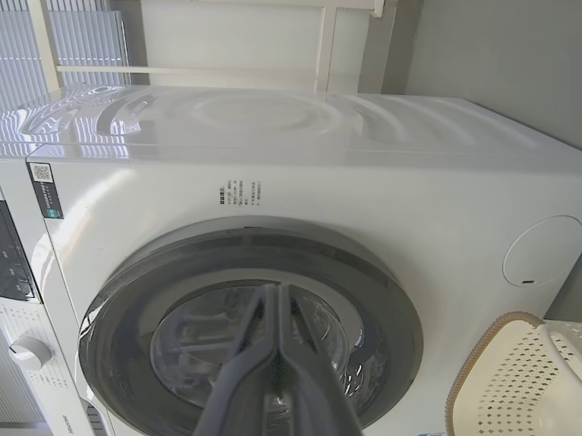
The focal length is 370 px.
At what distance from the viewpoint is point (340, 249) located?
0.366 metres

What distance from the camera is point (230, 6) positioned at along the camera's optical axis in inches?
38.07

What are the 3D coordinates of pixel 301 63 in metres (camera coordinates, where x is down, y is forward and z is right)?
(-0.429, 1.051, 0.027)

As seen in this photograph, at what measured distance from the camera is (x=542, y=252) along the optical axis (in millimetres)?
437

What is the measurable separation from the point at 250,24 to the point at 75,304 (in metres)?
0.851

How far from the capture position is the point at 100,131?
1.329 ft

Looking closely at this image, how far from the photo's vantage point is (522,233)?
419 millimetres

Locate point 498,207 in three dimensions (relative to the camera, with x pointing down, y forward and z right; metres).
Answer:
(-0.010, 0.397, 0.213)

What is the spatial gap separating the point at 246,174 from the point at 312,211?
0.249 ft

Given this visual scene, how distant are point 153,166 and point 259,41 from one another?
0.789 meters

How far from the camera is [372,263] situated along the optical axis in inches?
15.02

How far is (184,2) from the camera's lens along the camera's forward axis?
946 millimetres

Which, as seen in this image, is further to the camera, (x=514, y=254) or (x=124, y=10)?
(x=124, y=10)

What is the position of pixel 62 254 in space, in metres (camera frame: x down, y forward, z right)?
(0.040, 0.385, -0.250)

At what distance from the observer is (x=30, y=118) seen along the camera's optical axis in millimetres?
435

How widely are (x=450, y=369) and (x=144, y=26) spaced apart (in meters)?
1.028

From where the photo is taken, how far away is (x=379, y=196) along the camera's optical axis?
0.375m

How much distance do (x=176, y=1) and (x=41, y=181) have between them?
0.792 metres

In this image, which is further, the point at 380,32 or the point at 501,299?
the point at 380,32

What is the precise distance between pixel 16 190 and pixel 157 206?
0.469 feet

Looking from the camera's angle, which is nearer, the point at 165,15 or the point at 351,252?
the point at 351,252
